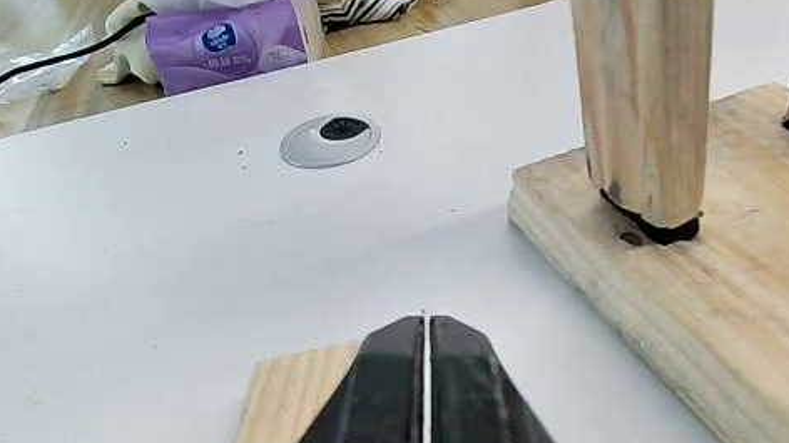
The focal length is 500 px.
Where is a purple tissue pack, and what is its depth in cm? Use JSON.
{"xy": [209, 47], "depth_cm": 37.3}
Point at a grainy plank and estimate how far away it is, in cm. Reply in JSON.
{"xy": [786, 323], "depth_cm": 14.1}
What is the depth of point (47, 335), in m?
0.206
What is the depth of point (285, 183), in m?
0.268
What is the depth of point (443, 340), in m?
0.079
